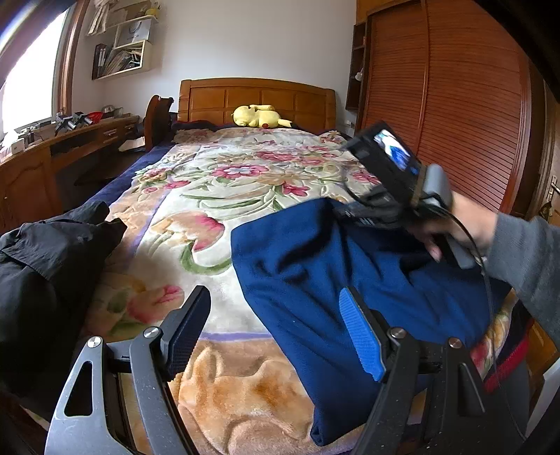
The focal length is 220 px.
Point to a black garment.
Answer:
(45, 259)

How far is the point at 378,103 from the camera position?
1349mm

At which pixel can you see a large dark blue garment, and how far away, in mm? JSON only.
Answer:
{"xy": [332, 280], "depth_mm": 268}

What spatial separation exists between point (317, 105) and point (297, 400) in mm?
2189

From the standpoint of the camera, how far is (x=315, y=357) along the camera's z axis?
0.16 metres

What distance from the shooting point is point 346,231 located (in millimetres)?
296

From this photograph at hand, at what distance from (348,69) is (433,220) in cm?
231.2

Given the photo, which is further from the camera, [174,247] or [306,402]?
[174,247]

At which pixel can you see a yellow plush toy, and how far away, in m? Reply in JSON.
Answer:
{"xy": [259, 116], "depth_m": 1.573}

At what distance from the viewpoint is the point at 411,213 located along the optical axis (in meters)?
0.20

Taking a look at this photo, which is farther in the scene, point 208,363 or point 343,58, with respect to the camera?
point 343,58

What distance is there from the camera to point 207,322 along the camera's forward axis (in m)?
0.24

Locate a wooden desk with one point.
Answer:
[52,154]

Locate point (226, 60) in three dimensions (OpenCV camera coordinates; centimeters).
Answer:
(-43.5, -160.6, 145.4)

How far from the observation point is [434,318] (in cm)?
20.8

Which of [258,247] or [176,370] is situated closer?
[176,370]

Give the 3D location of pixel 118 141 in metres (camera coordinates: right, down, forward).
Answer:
(-1.239, -0.747, 1.263)

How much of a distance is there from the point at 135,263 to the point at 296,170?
69.5 cm

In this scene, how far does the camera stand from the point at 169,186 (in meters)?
0.61

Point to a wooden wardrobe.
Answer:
(454, 105)

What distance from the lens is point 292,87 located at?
1.68 meters

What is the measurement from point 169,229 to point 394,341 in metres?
0.44
